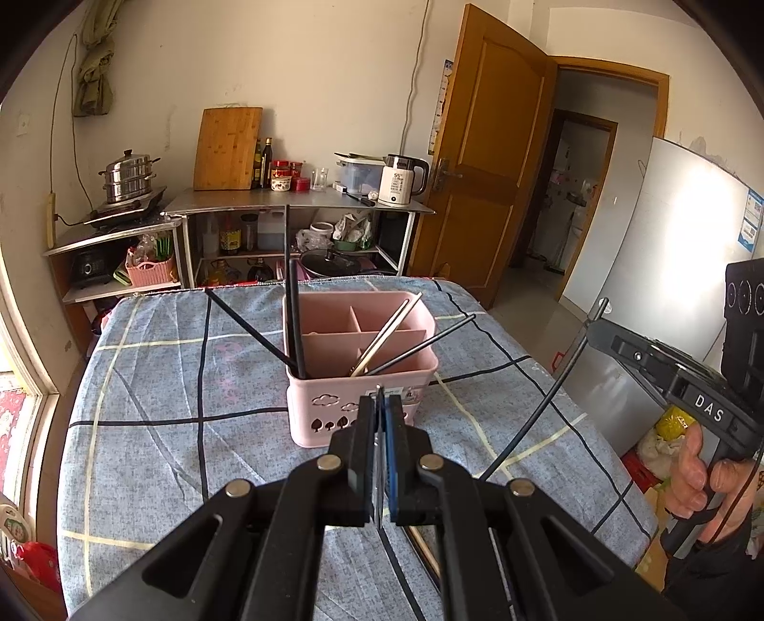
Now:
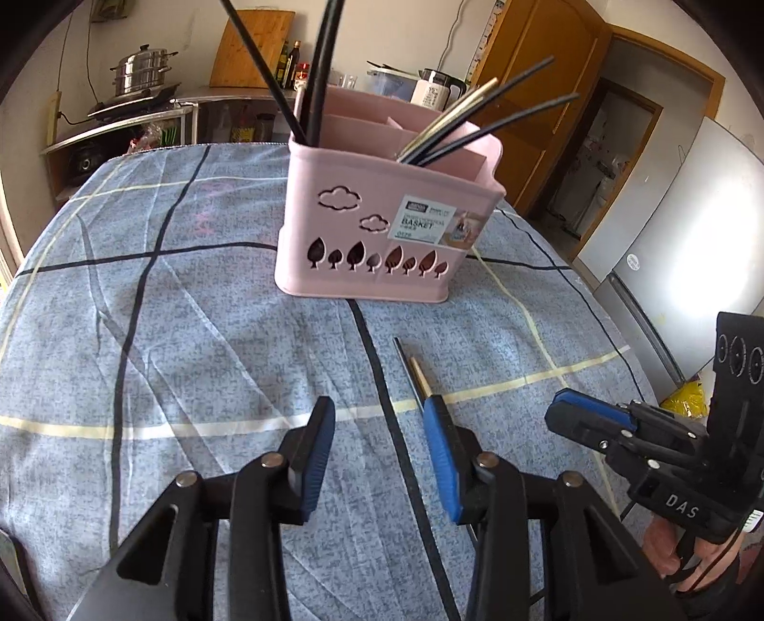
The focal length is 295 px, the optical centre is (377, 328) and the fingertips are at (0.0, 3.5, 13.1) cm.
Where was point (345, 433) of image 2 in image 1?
[350, 532]
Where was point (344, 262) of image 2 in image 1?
[336, 426]
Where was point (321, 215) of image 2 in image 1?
[316, 409]
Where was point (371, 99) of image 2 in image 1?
[336, 297]
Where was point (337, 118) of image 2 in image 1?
[314, 335]
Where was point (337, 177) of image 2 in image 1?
[321, 391]
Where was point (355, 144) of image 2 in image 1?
[329, 350]
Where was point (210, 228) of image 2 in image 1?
[236, 396]
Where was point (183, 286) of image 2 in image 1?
[230, 448]
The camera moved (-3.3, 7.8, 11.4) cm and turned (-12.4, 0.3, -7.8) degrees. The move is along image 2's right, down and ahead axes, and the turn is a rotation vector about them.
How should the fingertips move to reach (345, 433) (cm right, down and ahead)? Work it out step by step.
Match in image 1: (350, 532)
Lens distortion: too large to triangulate
Depth ~ 15.3 cm
Right of the camera ~ -1.8 cm
Down from the camera ~ 5.8 cm
Offset = (right, down, depth) - fingertips = (-1.8, 5.8, 15.3) - (0.0, 3.5, 13.1) = (-1.8, 2.3, 2.2) cm
Would the fingertips close on that exact spot? no
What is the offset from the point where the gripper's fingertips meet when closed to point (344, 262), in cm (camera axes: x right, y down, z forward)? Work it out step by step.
Match in image 1: (336, 426)
Lens distortion: too large to triangulate
Depth ~ 20.3 cm
Right of the camera ~ -2.3 cm
Down from the camera ~ -4.7 cm
Offset = (right, down, depth) - fingertips = (-2.3, -4.7, 20.3) - (0.0, 3.5, 13.1) = (-2.3, -8.2, 7.2) cm
Would the fingertips close on that exact spot? no
